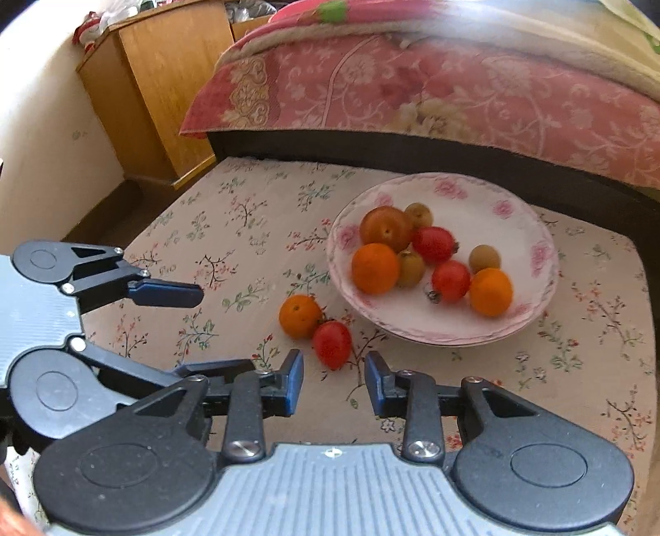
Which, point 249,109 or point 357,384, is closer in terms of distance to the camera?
point 357,384

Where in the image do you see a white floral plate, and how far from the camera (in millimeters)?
(532, 215), 214 millimeters

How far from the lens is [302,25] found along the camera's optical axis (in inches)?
10.33

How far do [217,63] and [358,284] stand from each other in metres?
0.46

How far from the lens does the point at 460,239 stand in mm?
247

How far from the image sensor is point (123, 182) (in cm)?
94.6

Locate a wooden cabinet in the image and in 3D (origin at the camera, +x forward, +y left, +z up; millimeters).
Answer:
[165, 83], at (582, 436, 528)

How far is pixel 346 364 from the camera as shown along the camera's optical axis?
0.21m

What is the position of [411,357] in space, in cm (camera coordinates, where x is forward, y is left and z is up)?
(19.9, -5.3, -4.8)

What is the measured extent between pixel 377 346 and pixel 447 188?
6.55 inches

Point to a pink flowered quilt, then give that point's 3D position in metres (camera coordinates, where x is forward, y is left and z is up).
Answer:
(454, 91), at (0.242, -0.120, 0.192)

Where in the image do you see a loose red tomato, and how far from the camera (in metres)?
(332, 344), 0.195 metres

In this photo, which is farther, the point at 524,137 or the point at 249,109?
the point at 249,109

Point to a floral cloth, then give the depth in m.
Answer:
[248,215], 0.336 m

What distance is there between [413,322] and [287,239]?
153 millimetres

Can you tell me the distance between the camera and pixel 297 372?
4.49 inches

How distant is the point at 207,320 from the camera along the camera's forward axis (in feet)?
0.83

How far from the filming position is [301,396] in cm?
19.7

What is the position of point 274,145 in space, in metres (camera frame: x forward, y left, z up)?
(0.395, 0.082, 0.197)

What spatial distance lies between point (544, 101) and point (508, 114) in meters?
0.04

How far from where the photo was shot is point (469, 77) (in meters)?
0.23

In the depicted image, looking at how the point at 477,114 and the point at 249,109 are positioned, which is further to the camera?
the point at 249,109
